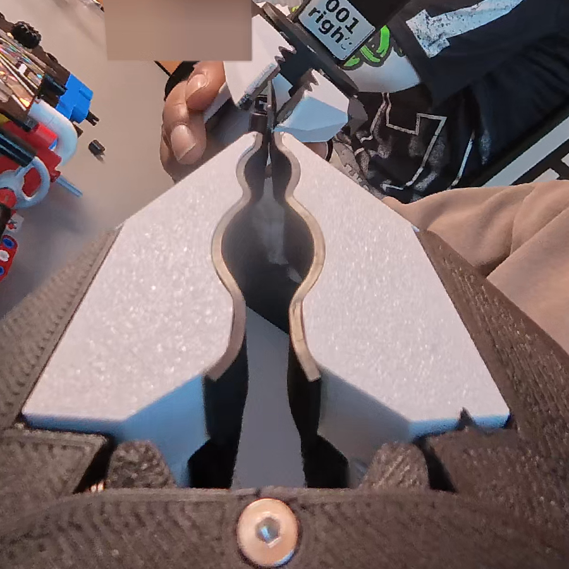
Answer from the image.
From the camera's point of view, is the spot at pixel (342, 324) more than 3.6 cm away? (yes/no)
Yes.

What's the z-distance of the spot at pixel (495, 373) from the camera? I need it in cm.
Roughly 7.5 cm.

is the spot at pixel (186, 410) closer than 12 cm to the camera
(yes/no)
Yes.

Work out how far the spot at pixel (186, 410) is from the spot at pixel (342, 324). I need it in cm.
Roughly 2.6 cm.

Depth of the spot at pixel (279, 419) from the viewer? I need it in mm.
Roughly 320 mm.

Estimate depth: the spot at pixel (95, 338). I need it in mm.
Roughly 77 mm.

